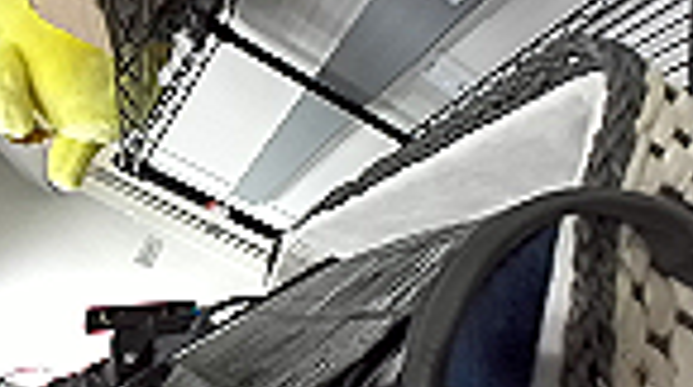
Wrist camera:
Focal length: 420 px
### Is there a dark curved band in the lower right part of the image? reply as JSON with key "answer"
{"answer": "yes"}

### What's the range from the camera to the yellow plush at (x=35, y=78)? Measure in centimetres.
51.8 centimetres

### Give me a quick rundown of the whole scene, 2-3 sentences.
Tilted, low-res indoor view with a fuzzy yellow object at the upper left and black wire or mesh framing across the top. On the right there's a woven surface with dark braided edging and a pale inner panel. A dark curved band crosses the lower right, and a small dark device-like shape sits at the lower left against a bright white background.

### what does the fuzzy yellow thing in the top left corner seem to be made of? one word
Fabric

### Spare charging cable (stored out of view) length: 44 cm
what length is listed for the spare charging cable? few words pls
44 cm

